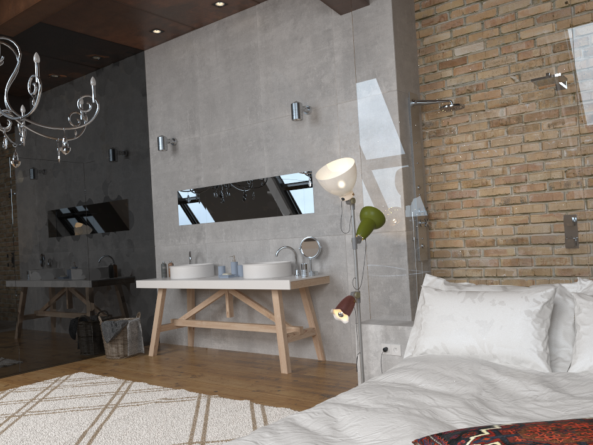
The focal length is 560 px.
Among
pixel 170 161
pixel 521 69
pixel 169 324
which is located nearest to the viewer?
pixel 521 69

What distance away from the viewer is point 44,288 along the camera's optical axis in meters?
5.34

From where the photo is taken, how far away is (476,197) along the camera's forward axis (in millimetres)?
3432

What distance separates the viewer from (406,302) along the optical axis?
3.73 metres

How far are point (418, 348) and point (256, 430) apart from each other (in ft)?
4.16

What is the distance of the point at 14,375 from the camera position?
506 centimetres

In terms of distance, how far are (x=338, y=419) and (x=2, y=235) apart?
413cm

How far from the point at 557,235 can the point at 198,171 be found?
379cm

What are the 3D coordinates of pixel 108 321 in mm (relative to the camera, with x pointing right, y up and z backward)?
(-1856, -981, -5504)

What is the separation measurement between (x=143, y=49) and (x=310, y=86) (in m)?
2.49

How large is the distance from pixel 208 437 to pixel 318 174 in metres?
1.68

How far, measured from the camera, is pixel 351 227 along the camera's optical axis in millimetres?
4743

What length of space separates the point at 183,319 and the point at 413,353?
321cm

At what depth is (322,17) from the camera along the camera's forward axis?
490 centimetres

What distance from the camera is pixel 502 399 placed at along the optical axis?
2288 millimetres

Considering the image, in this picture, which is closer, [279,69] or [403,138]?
[403,138]

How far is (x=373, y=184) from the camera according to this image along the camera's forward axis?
12.7ft

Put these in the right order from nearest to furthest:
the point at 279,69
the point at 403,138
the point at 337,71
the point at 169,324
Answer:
the point at 403,138
the point at 337,71
the point at 279,69
the point at 169,324

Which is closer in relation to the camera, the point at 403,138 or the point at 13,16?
the point at 403,138

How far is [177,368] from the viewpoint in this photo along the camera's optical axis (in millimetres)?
4969

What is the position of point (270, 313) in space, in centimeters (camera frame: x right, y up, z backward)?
(-23, -81, -496)

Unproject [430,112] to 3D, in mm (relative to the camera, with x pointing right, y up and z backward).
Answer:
(871, 716, -3613)

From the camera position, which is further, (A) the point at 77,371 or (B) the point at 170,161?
(B) the point at 170,161
